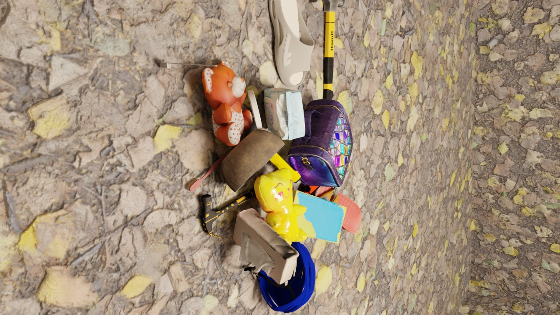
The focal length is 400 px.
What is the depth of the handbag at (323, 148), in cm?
112.6
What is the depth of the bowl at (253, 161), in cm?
92.6
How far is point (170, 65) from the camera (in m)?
0.727
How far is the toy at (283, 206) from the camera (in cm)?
101.1
